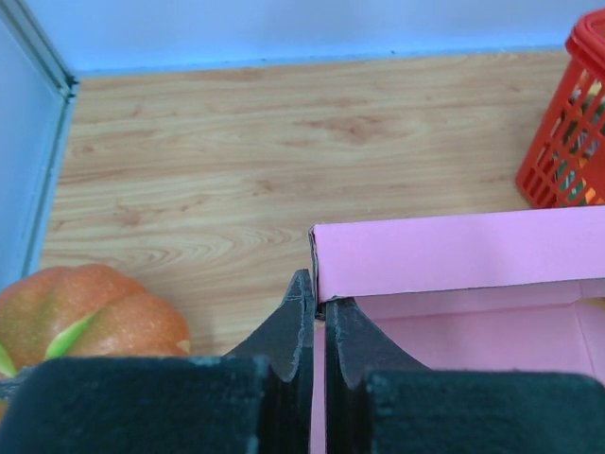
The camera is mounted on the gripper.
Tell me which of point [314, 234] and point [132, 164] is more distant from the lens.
That would be point [132, 164].
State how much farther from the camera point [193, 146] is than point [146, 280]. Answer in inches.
Around 3.9 inches deeper.
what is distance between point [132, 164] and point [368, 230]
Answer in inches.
Just about 21.7 inches.
